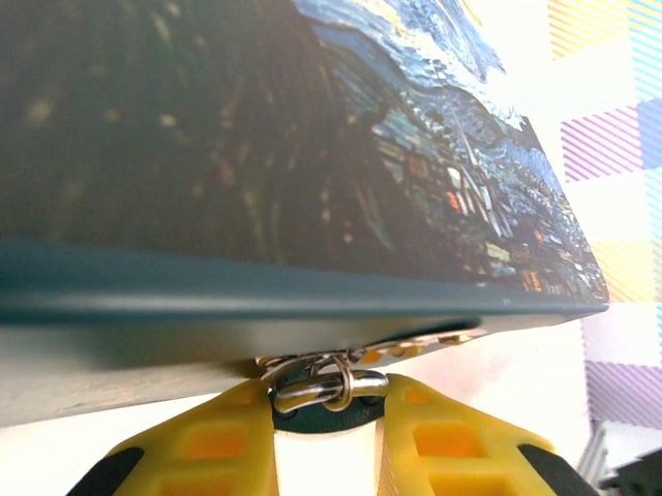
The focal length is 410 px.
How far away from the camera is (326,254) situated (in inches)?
2.11

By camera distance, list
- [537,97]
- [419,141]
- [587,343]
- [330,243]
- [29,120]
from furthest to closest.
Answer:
[587,343]
[537,97]
[419,141]
[330,243]
[29,120]

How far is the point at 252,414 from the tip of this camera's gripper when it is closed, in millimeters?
25

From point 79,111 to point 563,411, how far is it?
1.781ft

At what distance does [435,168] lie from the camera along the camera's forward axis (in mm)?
84

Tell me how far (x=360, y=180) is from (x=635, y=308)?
0.648m

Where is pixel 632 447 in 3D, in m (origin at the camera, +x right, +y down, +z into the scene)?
(0.435, 0.281, 0.570)

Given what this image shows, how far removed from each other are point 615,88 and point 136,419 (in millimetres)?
666

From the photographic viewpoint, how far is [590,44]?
0.551 m

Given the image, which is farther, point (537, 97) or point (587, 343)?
point (587, 343)

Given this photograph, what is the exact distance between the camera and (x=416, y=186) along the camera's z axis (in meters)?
0.076

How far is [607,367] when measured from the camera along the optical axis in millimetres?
578

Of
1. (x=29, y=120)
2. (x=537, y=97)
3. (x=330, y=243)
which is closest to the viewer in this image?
(x=29, y=120)

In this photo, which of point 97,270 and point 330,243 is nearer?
point 97,270

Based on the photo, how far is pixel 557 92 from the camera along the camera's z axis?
584mm

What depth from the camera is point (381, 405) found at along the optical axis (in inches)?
3.10

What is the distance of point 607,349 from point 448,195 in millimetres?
641

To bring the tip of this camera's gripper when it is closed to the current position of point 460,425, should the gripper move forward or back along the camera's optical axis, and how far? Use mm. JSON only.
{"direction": "back", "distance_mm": 23}

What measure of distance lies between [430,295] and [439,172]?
3.0 cm

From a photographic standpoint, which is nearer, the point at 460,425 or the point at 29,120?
the point at 29,120

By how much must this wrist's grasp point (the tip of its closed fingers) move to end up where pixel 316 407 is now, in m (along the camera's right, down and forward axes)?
(-0.003, -0.002, -0.009)

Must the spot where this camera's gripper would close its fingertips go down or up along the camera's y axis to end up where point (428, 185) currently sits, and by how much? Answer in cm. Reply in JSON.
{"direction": "up", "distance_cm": 4.8}

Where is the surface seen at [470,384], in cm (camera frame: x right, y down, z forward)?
(10.3, 9.7, 28.8)

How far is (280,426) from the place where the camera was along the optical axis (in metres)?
0.073

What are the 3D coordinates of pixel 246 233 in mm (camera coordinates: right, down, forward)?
(-9, -2, 46)

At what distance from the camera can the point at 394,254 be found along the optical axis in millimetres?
64

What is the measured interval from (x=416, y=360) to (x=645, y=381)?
0.510 meters
